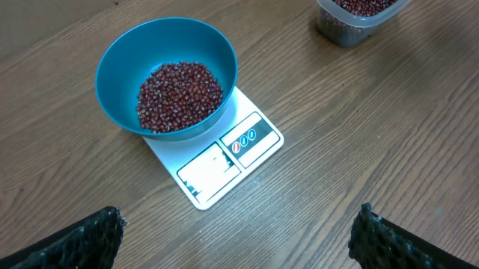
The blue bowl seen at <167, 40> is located 0.312 m from the end effector's fingertips.
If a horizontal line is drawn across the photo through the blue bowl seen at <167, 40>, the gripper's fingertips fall below it.
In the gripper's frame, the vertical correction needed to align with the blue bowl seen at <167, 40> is 0.042 m up.
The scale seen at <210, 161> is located 0.235 m from the end effector's fingertips.
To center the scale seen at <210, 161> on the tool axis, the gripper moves 0.039 m left and 0.103 m down.
